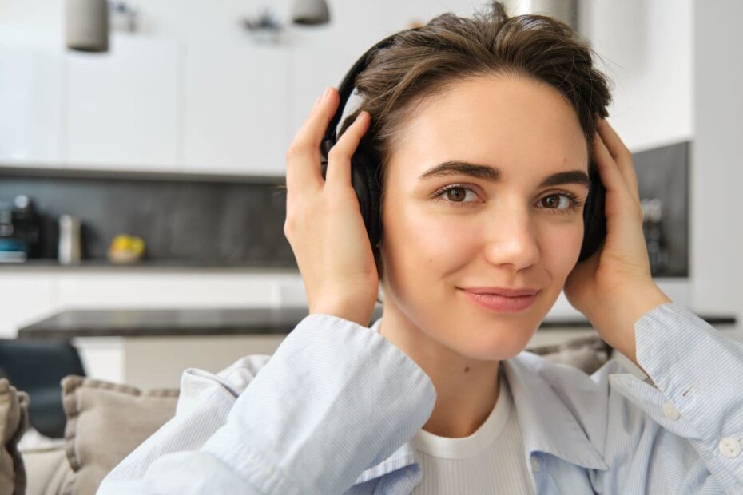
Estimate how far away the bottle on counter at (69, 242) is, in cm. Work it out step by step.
Endpoints: (69, 214), (69, 264)
Real span ≈ 35.7 cm
Span in pixels = 264 − 214 = 50 px
Focal length ≈ 680 px
Depth = focal length × real span ÷ span in pixels = 680 × 35.7 ÷ 50 = 485.5 cm
